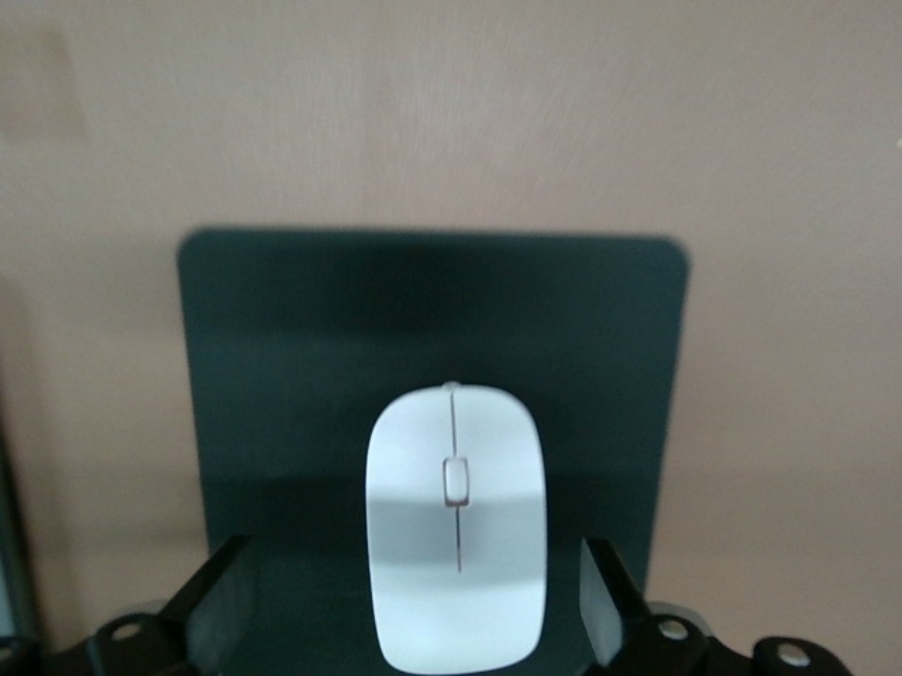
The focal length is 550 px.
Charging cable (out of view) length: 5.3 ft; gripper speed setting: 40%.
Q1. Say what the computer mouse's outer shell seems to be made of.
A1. It seems to be made of smooth white plastic.

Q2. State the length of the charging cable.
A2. 5.3 ft

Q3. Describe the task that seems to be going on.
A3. The gripper seems to be lining up to grasp a white computer mouse.

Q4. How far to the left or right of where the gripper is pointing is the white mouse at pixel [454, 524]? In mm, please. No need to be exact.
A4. right 10

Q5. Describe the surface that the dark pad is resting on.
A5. It rests on a light tan surface that looks like a wooden tabletop.

